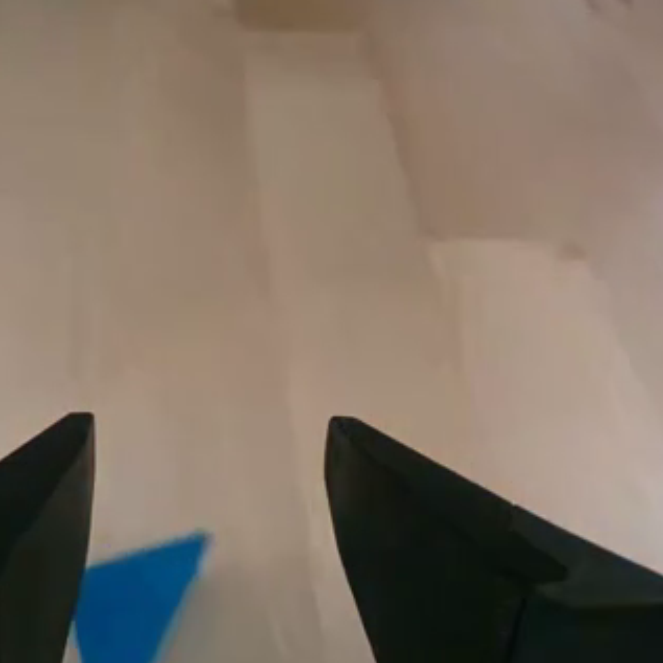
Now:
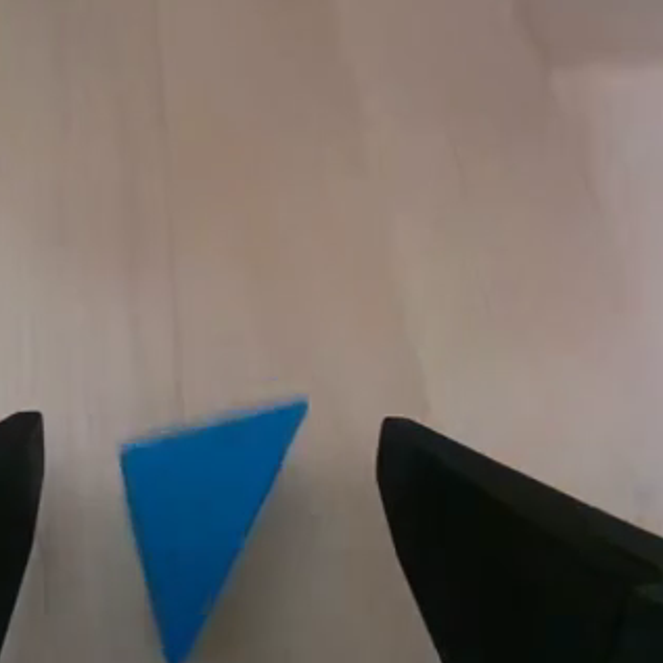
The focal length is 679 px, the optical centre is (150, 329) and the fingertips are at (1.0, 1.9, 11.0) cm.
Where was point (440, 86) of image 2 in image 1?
[336, 253]
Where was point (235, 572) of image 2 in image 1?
out of view
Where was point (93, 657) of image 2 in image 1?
out of view
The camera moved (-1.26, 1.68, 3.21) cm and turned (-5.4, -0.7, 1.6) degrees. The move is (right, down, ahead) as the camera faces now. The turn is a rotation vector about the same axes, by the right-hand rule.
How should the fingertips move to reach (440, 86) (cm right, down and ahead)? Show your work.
Match in image 1: (336, 253)
Lens distortion: small
Without the rotation = (336, 253) rotated by (5.4, 0.7, -1.6) degrees = (345, 182)
Parallax in y = 182 - 86 = 96 px
Pixels from centre = 182 - 329 = -147 px
Depth = (focal length * move down - pixels from centre * move ahead) / parallax = (679 * 1.68 - (-147) * 3.21) / 96 = (1140.72 - (-471.87)) / 96 = 1612.59 / 96 = 16.8 cm
Right of the camera = (x - centre x) * depth / focal length = (440 - 150) * 16.8 / 679 = 7.2 cm
Down from the camera = (y - centre y) * depth / focal length = (86 - 329) * 16.8 / 679 = -6.0 cm
From the fingertips = (right, down, depth) - fingertips = (7.2, -6.0, 16.8) - (1.0, 1.9, 11.0) = (6.2, -7.9, 5.8) cm
Between the fingers? no
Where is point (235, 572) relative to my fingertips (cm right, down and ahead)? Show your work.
Match in image 1: out of view, so can't triangulate
Depth by eye: about 11.3 cm
Right of the camera = (x - centre x) * depth / focal length = (235 - 150) * 11.3 / 679 = 1.4 cm
Down from the camera = (y - centre y) * depth / focal length = (572 - 329) * 11.3 / 679 = 4.0 cm
From the fingertips = (right, down, depth) - fingertips = (1.4, 4.0, 11.3) - (1.0, 1.9, 11.0) = (0.4, 2.1, 0.3) cm
Between the fingers? no
